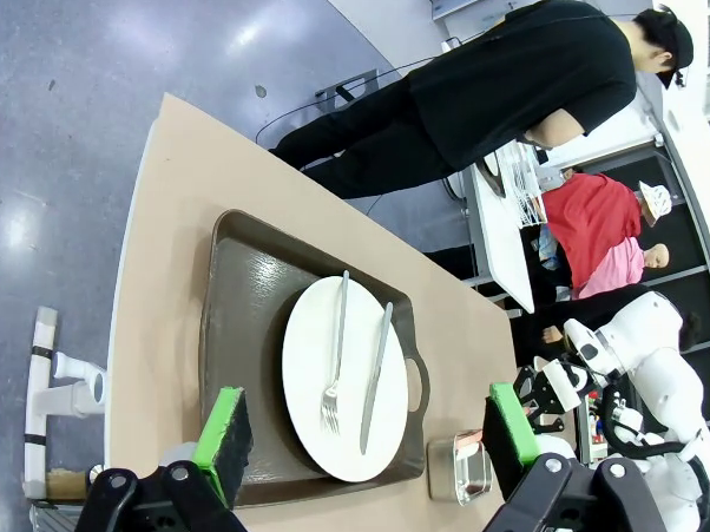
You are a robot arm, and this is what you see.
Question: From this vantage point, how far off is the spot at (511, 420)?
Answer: 116mm, roughly.

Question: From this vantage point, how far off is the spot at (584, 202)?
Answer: 2026mm, roughly.

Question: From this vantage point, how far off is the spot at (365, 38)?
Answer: 3224mm, roughly.

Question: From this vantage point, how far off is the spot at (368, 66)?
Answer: 3120mm, roughly.

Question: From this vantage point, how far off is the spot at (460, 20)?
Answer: 3166mm, roughly.

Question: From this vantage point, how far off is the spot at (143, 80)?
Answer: 1375mm, roughly.

